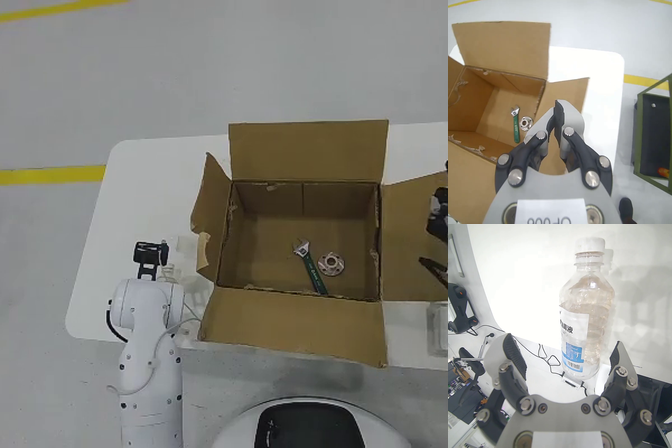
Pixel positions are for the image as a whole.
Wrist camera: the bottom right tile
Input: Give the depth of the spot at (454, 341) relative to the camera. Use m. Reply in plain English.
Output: That's 2.54 m.
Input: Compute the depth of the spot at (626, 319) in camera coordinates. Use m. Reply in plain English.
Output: It's roughly 0.14 m from the lens.
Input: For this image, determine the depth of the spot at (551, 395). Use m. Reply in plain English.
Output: About 1.69 m from the camera.
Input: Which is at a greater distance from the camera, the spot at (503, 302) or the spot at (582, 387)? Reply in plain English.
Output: The spot at (582, 387), it's more distant.
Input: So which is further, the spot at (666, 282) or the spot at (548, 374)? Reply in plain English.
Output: I'd go with the spot at (548, 374).
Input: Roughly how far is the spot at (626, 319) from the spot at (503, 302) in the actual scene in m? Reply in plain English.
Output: That's roughly 0.26 m.
